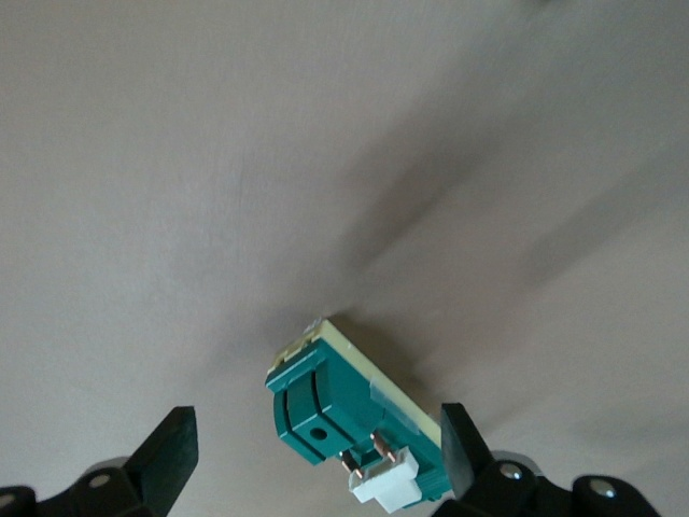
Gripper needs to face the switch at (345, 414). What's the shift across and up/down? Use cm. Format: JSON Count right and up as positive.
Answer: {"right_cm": 1.0, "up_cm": -1.7}
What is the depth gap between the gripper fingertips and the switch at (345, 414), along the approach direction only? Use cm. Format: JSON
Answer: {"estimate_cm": 3.1}
